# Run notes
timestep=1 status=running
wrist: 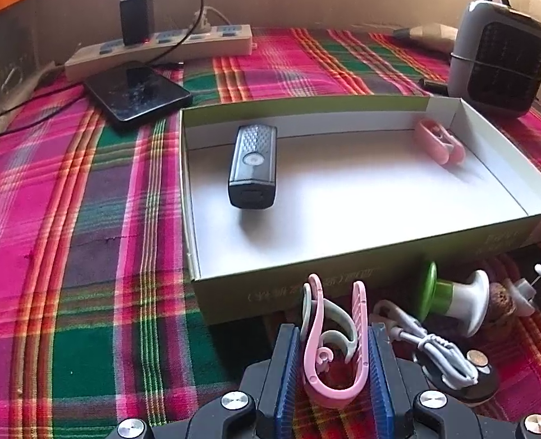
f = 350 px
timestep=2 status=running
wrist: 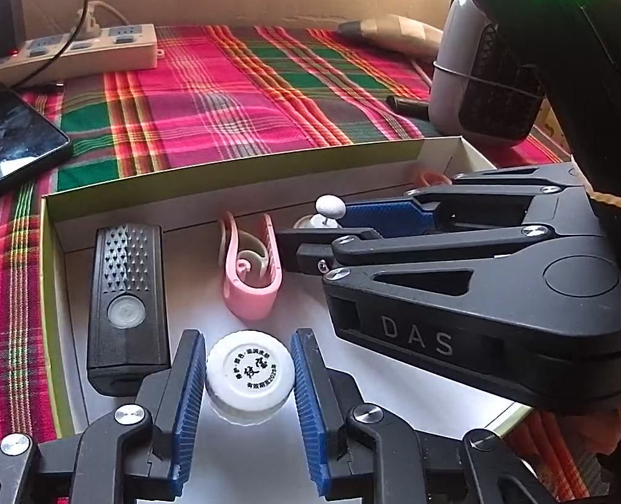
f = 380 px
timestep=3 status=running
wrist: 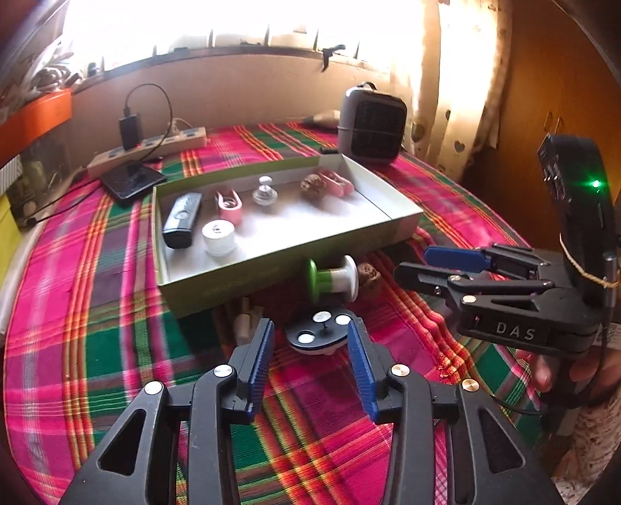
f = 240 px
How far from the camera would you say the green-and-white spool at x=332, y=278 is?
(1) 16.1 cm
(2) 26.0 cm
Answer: (1)
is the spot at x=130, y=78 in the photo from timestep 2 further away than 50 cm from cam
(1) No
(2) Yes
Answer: (1)
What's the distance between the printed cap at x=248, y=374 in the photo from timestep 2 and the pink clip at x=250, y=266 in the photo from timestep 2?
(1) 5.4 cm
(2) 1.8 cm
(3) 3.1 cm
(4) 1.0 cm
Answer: (1)
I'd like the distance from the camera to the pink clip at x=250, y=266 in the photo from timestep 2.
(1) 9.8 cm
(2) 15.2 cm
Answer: (2)
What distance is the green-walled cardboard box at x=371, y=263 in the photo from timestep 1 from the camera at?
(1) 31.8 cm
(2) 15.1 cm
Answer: (2)
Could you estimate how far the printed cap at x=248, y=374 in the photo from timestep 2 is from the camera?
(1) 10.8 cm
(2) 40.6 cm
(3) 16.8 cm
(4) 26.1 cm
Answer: (1)
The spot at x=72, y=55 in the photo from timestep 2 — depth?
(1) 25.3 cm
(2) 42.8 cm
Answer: (1)
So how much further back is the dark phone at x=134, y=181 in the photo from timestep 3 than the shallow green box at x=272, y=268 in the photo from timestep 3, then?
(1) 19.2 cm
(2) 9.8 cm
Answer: (2)
